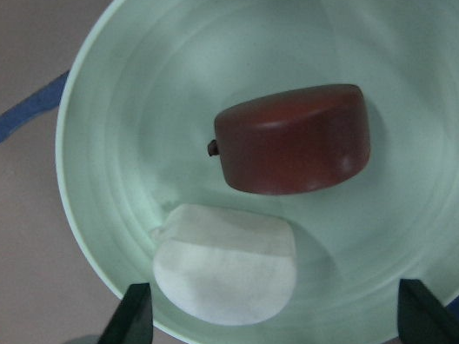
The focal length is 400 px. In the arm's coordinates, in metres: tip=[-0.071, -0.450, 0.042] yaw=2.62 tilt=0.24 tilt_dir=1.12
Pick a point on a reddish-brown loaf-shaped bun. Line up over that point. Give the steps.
Reddish-brown loaf-shaped bun: at (294, 138)
Spot straight below the gripper: (269, 278)
Gap right in the picture ≈ 0.008 m
Gap up in the picture ≈ 0.062 m
Picture right, in the arm's axes = (cos(yaw), sin(yaw)) = (cos(2.62), sin(2.62)) = (-0.867, 0.498)
Picture up, in the arm's axes = (-sin(yaw), cos(yaw)) = (-0.498, -0.867)
Move = gap right × picture right + gap up × picture up = 0.008 × (-0.867, 0.498) + 0.062 × (-0.498, -0.867) = (-0.038, -0.050) m
Target = tip + move = (-0.071, -0.450) + (-0.038, -0.050) = (-0.109, -0.500) m
Distance to move = √((-0.038)² + (-0.050)²) = 0.063 m
Lined up to begin with (within 0.02 m)? 0.063 ≥ 0.02, so no
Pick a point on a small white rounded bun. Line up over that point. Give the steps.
Small white rounded bun: at (225, 265)
Spot straight below the gripper: (269, 278)
Gap right in the picture ≈ -0.018 m
Gap up in the picture ≈ 0.006 m
Picture right, in the arm's axes = (cos(yaw), sin(yaw)) = (cos(2.62), sin(2.62)) = (-0.867, 0.498)
Picture up, in the arm's axes = (-sin(yaw), cos(yaw)) = (-0.498, -0.867)
Move = gap right × picture right + gap up × picture up = -0.018 × (-0.867, 0.498) + 0.006 × (-0.498, -0.867) = (0.013, -0.014) m
Target = tip + move = (-0.071, -0.450) + (0.013, -0.014) = (-0.058, -0.464) m
Distance to move = √(0.013² + (-0.014)²) = 0.019 m
Lined up to begin with (within 0.02 m)? 0.019 < 0.02, so yes
